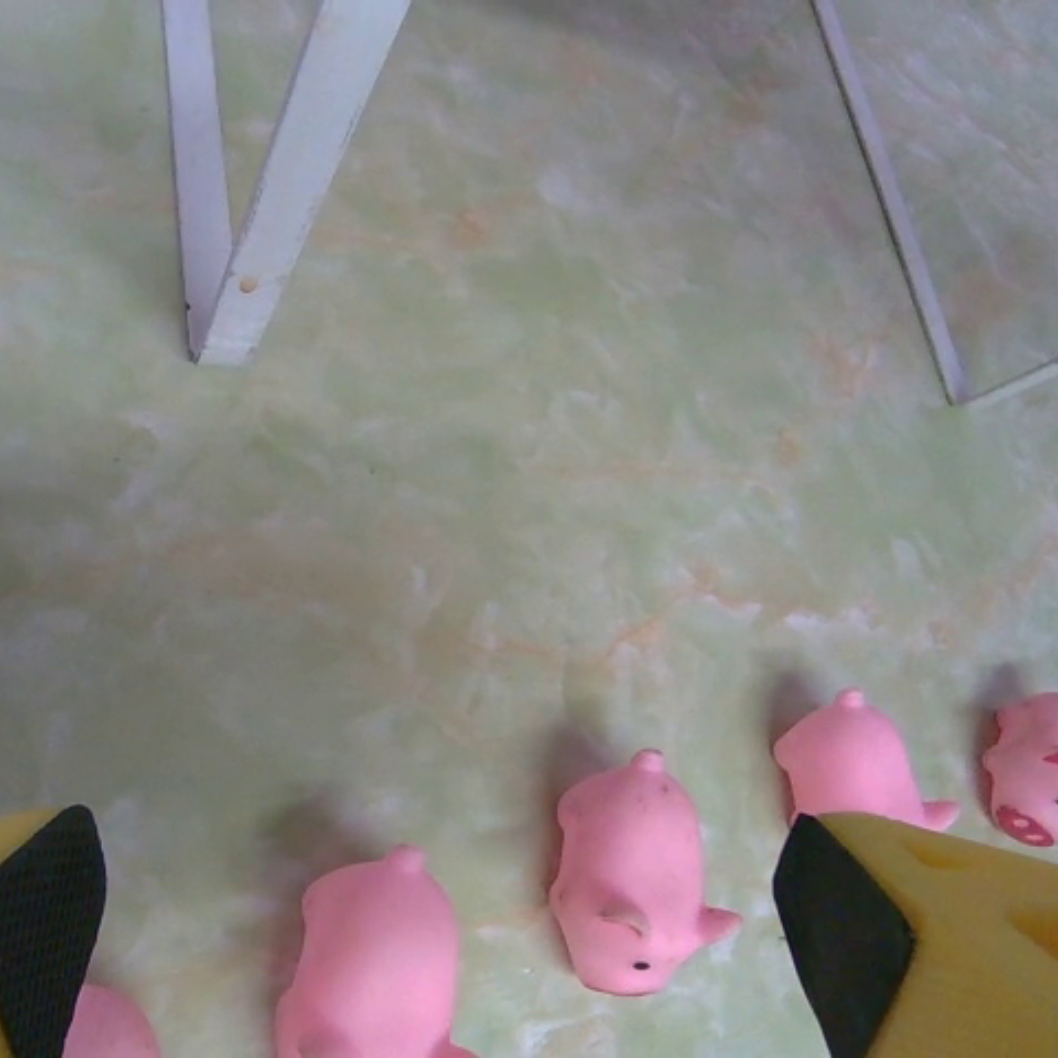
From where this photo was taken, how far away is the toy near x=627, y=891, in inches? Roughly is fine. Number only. 7
